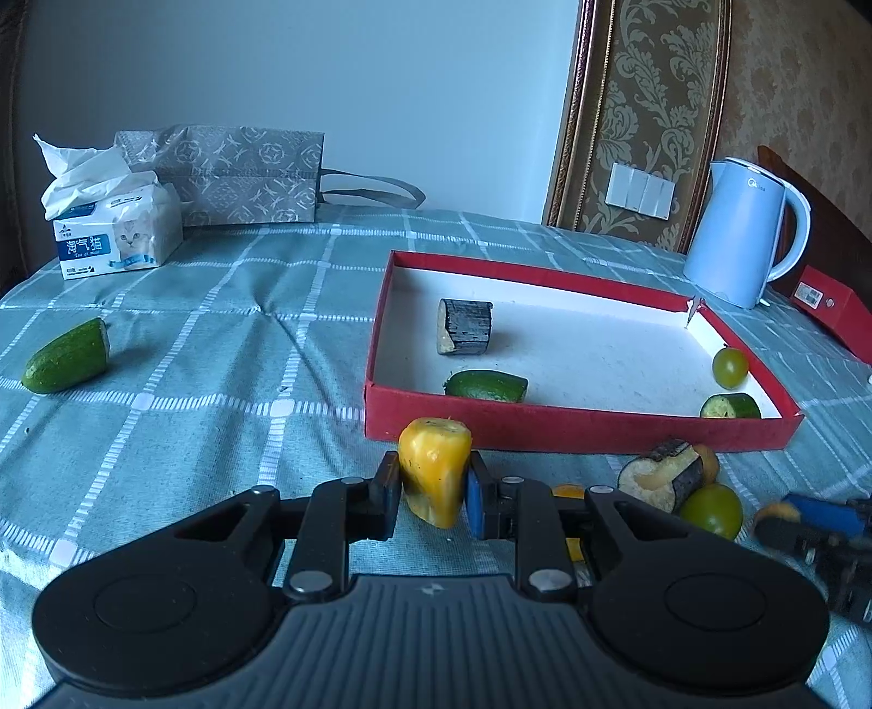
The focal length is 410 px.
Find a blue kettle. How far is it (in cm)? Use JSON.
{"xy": [731, 254], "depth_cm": 50.0}
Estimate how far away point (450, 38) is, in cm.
56.4
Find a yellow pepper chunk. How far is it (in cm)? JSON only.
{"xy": [434, 449], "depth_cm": 12.6}
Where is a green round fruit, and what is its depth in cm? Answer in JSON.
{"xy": [713, 508], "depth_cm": 14.5}
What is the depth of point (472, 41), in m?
0.568
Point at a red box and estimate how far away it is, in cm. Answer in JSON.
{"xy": [401, 348], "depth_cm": 26.7}
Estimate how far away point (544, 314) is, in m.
0.339
